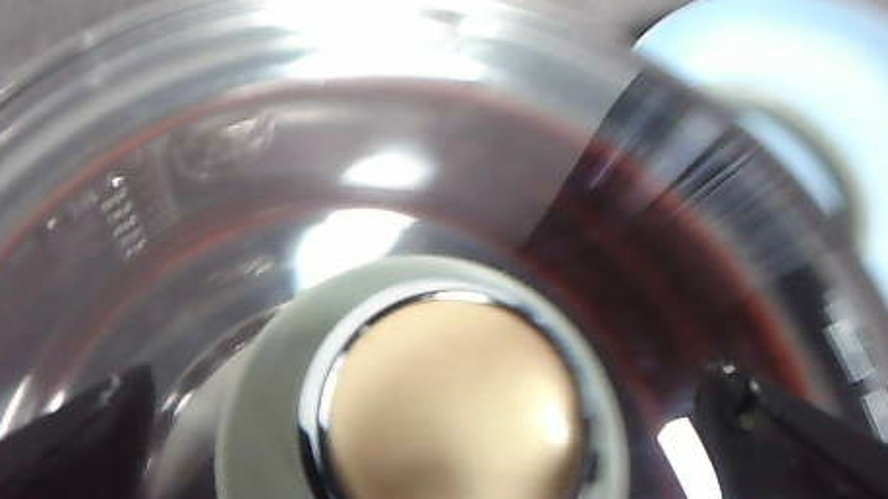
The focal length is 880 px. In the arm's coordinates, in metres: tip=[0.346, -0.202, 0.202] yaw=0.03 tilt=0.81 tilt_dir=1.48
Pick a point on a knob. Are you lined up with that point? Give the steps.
Knob: pixel (444, 432)
Spot straight below the gripper: (428, 389)
Gap right in the picture ≈ 0.002 m
Gap up in the picture ≈ -0.007 m
Picture right, in the arm's axes = (cos(yaw), sin(yaw)) = (cos(0.03), sin(0.03)) = (1.000, 0.030)
Picture up, in the arm's axes = (-sin(yaw), cos(yaw)) = (-0.030, 1.000)
Move = gap right × picture right + gap up × picture up = 0.002 × (1.000, 0.030) + (-0.007) × (-0.030, 1.000) = (0.002, -0.007) m
Target = tip + move = (0.346, -0.202) + (0.002, -0.007) = (0.348, -0.209) m
Length of the move = √(0.002² + (-0.007)²) = 0.007 m
Lined up (within 0.02 m)? 0.007 < 0.02, so yes
